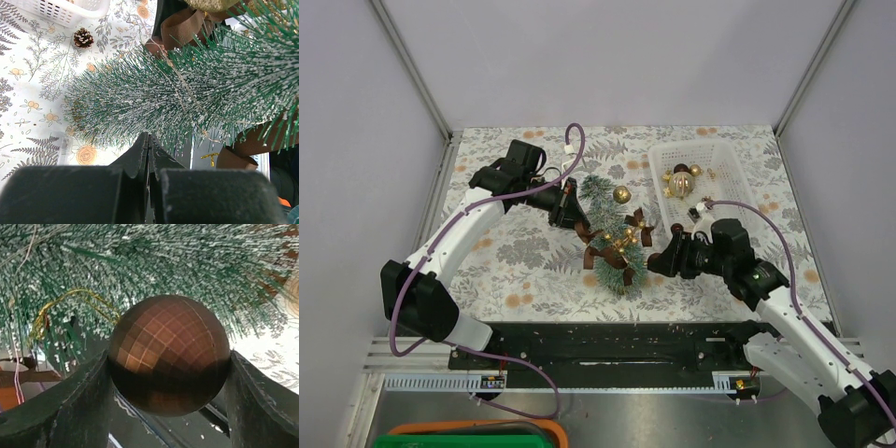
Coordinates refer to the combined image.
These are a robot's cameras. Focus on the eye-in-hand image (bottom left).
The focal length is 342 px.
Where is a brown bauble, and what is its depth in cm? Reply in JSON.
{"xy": [168, 354], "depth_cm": 11.7}
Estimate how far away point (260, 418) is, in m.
0.081
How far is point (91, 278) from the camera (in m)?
0.167
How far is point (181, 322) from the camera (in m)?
0.121
